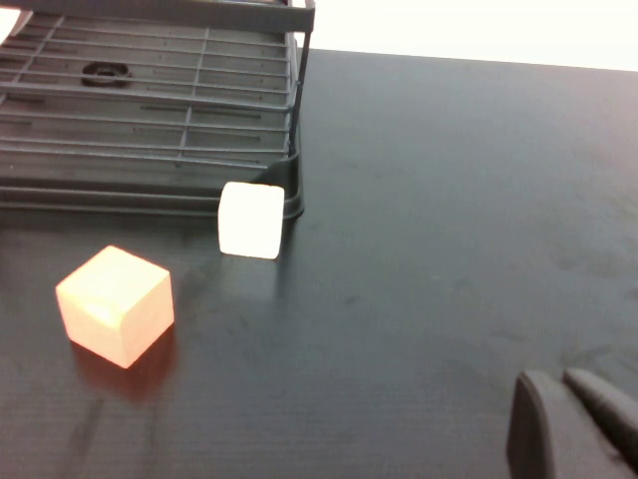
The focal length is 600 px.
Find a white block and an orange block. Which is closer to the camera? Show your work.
White block: at (251, 209), depth: about 33.8 cm
Orange block: at (116, 299), depth: about 27.5 cm
Depths: 27.5 < 33.8
Closer to the camera: orange block
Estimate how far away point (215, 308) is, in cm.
32.3
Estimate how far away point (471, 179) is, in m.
0.446
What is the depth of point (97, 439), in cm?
26.0
